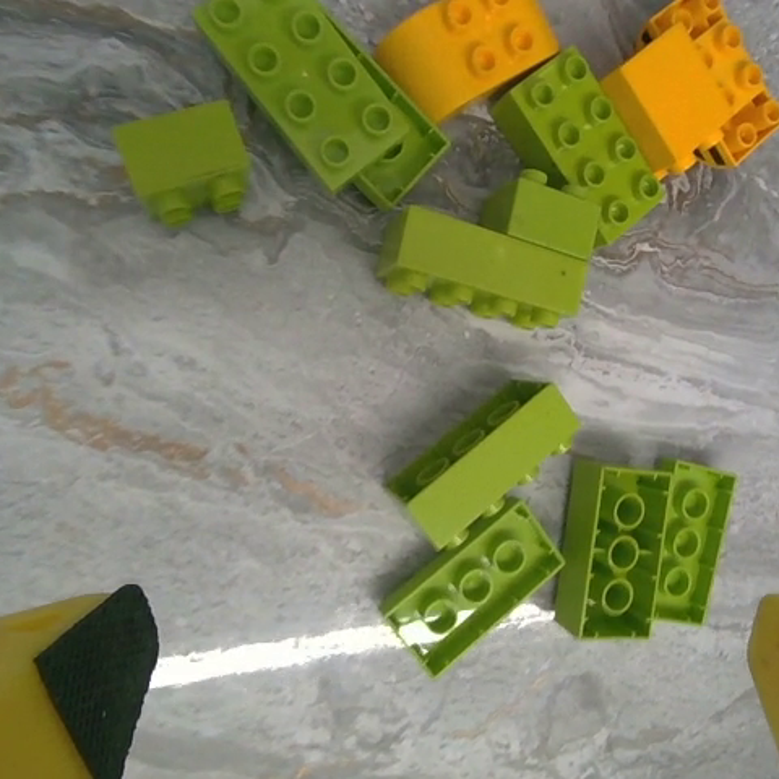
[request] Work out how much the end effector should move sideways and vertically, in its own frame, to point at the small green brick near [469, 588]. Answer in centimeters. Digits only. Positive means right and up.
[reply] [+1, -9]
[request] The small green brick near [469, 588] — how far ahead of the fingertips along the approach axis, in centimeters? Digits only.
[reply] 11
